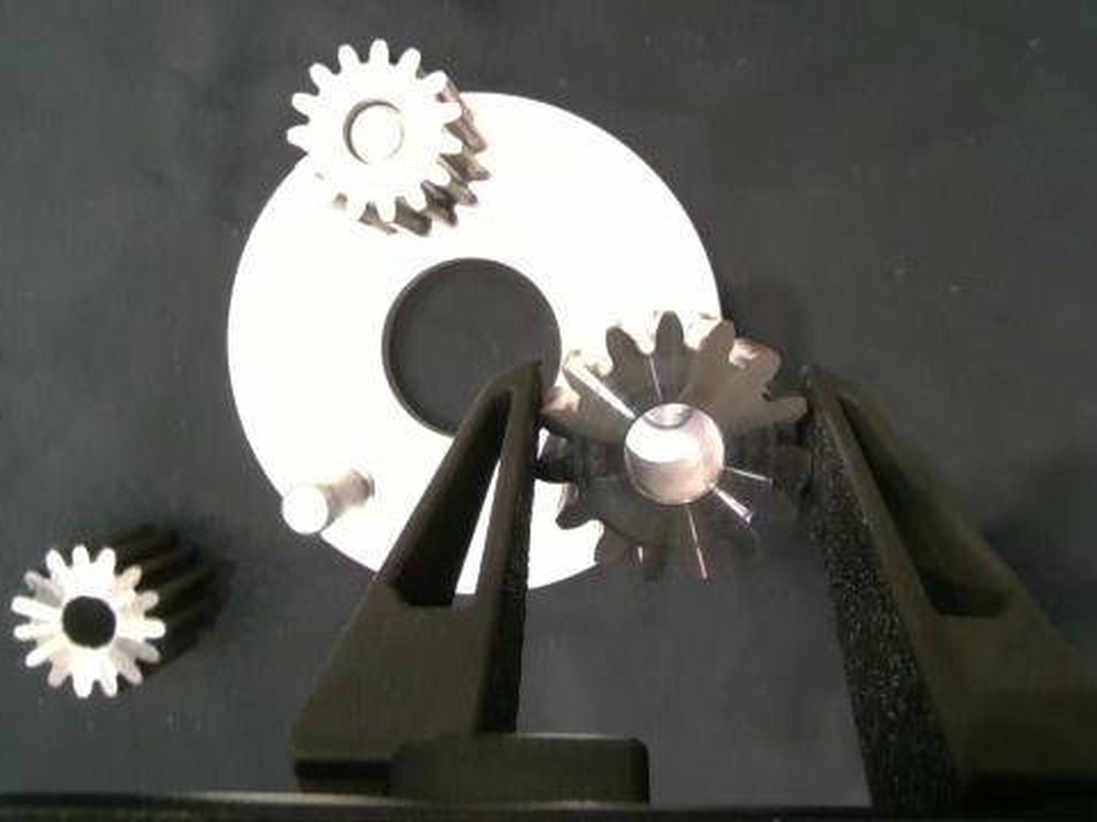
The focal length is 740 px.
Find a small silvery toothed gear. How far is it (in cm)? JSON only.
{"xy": [679, 460], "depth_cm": 11.2}
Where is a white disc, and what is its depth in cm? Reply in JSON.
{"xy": [577, 218], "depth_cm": 19.8}
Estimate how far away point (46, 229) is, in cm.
21.1
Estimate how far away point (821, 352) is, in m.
0.207
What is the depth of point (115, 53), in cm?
20.5
